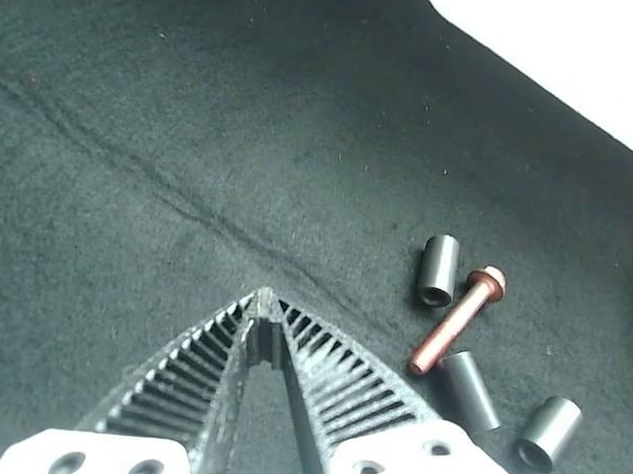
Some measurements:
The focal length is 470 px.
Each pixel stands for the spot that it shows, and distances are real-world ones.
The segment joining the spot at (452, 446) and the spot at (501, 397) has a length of 0.17 m.
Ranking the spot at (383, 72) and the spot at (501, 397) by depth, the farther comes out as the spot at (383, 72).
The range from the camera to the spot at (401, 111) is 0.30 m.
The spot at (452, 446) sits 0.08 m from the camera.
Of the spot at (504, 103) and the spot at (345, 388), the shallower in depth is the spot at (345, 388).
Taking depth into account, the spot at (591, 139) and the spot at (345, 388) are 0.38 m apart.
